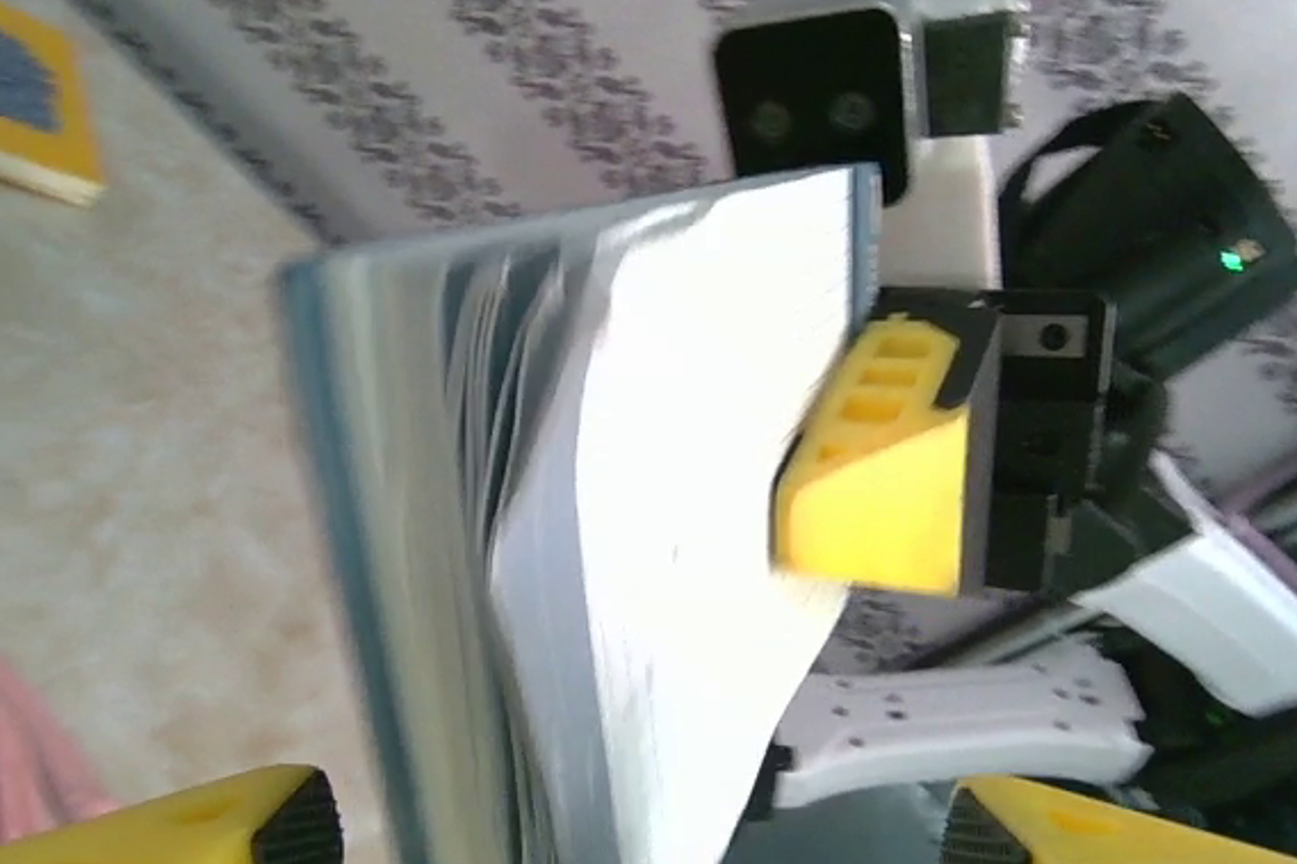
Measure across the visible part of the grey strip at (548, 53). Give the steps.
True size: about 6.8 cm
Edges: (515, 85), (585, 20)
Size in the image = sqrt((585 - 515)^2 + (85 - 20)^2) = 96 px
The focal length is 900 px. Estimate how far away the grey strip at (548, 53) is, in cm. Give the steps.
Distance from the camera = focal length * true size / size in the image = 900 * 6.8 / 96 = 63.8 cm
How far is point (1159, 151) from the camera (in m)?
0.24
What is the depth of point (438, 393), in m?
0.07
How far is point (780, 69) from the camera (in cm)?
18.8
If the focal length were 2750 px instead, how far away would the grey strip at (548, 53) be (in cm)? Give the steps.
Distance from the camera = focal length * true size / size in the image = 2750 * 6.8 / 96 = 194.8 cm
